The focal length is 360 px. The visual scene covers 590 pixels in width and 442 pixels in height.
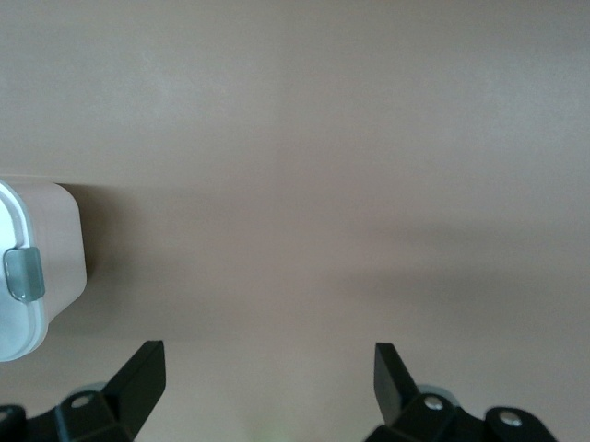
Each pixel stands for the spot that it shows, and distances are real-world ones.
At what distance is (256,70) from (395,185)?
26.1 centimetres

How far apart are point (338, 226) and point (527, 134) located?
0.997ft

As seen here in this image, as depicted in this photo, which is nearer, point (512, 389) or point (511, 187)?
point (511, 187)

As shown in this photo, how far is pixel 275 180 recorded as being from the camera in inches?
21.16

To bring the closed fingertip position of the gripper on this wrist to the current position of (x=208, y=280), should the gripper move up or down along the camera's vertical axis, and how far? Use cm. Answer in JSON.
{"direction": "down", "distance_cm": 3.4}

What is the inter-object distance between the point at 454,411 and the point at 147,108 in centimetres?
54.3

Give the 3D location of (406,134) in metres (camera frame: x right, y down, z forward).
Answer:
(0.158, -0.127, 0.517)

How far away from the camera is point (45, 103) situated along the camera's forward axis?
523 mm

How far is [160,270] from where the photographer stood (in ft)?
1.888

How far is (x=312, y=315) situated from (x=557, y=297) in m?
0.393

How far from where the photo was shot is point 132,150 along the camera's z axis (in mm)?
534

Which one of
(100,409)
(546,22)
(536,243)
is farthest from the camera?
(536,243)

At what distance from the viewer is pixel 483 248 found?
1.807 feet

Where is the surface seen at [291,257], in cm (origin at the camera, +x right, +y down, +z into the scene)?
(-0.9, 5.5, 56.4)

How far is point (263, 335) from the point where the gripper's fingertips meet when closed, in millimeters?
454

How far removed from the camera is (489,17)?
480mm

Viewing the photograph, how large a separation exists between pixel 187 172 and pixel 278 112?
164 millimetres

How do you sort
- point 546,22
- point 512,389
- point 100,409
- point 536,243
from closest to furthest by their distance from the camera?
1. point 100,409
2. point 546,22
3. point 536,243
4. point 512,389

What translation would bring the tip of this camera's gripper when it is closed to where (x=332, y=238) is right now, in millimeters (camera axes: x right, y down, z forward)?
(65, -35, 391)

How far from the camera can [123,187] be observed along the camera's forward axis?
0.547m

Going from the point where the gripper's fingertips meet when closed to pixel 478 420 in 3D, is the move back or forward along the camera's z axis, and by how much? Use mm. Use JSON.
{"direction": "back", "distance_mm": 60}

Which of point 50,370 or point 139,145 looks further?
point 50,370

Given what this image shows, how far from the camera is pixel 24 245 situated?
42.2 centimetres

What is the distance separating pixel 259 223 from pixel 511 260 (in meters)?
0.397

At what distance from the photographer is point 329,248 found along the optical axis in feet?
1.833

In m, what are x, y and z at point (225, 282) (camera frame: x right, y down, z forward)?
(-0.116, 0.097, 0.577)

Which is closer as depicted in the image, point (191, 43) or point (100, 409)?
point (100, 409)
